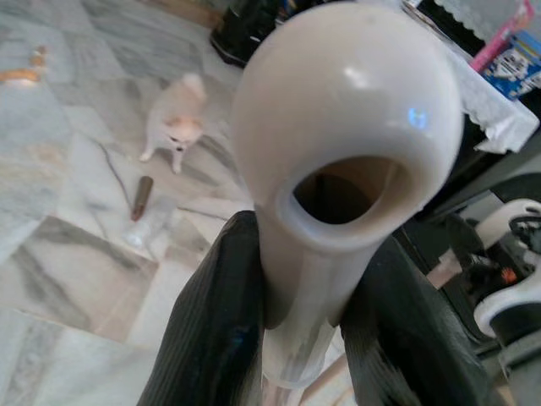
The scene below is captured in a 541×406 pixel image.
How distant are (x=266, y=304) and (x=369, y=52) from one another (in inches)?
2.08

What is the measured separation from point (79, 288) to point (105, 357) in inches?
6.73

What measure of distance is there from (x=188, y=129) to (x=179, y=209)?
0.25 meters

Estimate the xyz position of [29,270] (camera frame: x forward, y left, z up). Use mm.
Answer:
(774, 558, -154)

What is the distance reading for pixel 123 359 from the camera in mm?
766

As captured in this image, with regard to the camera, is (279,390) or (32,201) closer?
(279,390)

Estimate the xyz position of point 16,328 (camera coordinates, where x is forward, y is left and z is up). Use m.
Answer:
(0.702, 0.531, -0.259)

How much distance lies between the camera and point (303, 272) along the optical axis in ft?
0.20

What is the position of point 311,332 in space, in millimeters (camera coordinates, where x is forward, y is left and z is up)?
(81, -9, -31)

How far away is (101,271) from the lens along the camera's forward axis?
0.85m

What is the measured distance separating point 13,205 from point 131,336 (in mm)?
434

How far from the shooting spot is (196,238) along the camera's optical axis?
41.51 inches

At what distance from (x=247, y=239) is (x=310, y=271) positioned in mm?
18

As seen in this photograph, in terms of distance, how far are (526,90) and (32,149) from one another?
1.54 m

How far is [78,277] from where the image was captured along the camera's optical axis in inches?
32.10

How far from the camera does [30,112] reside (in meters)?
1.01

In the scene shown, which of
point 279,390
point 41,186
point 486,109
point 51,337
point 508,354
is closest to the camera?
point 279,390

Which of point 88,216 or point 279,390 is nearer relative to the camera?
point 279,390

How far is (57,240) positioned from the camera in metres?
0.84

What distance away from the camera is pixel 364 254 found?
6.1cm

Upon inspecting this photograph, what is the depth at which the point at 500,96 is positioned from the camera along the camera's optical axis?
1137 mm

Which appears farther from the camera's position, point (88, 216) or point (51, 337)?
point (88, 216)

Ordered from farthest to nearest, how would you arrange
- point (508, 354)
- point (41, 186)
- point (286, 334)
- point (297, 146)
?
point (41, 186)
point (508, 354)
point (286, 334)
point (297, 146)
